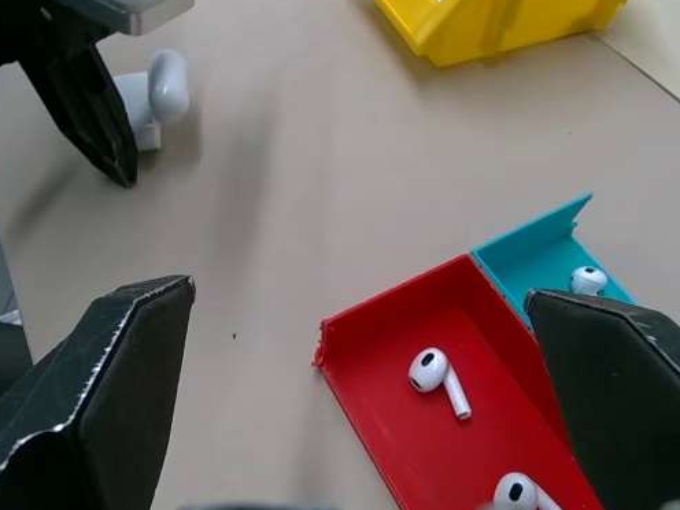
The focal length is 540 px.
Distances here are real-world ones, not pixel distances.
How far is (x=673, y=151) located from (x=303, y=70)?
0.218 meters

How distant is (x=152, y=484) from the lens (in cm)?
7.7

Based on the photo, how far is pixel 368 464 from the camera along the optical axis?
0.667ft

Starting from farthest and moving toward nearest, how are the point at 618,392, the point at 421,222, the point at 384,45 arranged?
the point at 384,45, the point at 421,222, the point at 618,392

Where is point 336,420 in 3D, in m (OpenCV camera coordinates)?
(-0.001, 0.065, 0.212)

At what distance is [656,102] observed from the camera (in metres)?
0.331

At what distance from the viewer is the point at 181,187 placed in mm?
276

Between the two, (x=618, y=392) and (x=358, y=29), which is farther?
(x=358, y=29)

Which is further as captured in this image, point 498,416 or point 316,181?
point 316,181

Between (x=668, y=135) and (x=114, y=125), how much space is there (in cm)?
30.2

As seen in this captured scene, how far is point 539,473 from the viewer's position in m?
0.203

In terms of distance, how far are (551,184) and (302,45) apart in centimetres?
17.7

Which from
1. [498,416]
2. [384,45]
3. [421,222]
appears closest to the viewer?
[498,416]

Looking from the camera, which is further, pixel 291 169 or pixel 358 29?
pixel 358 29

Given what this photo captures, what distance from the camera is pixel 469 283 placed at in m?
0.230

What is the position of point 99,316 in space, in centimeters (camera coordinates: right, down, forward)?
(-3.3, 0.8, 7.3)

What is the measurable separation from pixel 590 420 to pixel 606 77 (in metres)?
0.319

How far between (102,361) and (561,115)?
12.38 inches

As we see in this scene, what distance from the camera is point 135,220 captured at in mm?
263

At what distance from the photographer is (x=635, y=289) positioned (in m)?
0.251

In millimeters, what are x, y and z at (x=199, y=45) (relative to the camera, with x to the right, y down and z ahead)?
(-89, -133, 342)

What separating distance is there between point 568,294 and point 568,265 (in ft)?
0.570

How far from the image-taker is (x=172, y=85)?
0.273m
